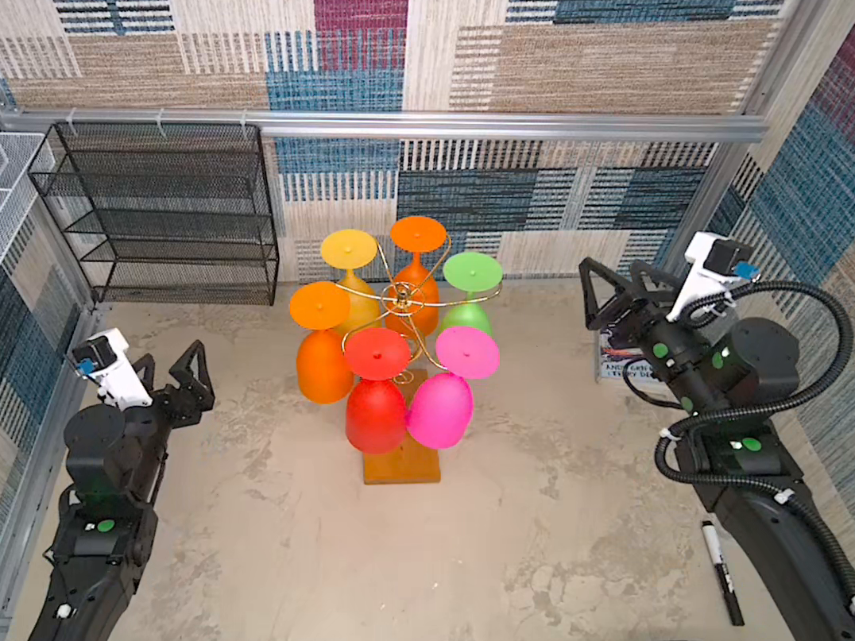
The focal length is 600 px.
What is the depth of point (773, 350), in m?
0.528
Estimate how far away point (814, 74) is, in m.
0.863
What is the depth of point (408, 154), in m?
1.055
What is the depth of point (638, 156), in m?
1.059
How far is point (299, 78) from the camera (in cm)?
93.2
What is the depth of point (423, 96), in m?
0.965
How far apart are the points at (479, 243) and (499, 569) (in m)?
0.635
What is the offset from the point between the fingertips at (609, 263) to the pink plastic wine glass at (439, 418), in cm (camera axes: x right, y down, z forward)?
-18.6, 19.1, 8.3
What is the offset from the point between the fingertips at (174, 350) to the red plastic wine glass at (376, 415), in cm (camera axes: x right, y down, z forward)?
25.4, 8.1, -0.2
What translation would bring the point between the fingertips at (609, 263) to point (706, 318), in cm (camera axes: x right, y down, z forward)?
6.0, 6.8, -9.1
